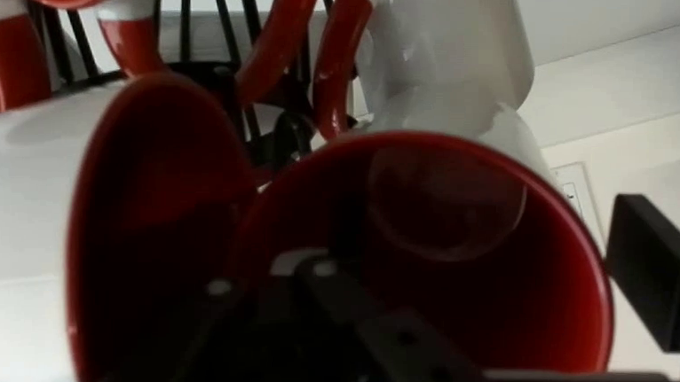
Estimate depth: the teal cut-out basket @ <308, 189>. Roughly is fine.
I can't see the teal cut-out basket here.
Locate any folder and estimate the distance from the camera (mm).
I don't see any folder in this image.
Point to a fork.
I can't answer that: there isn't a fork in the photo.
Tell me the distance from the camera to the spot at <15, 198>. Roughly is fine.
It's roughly 108 millimeters from the lens.
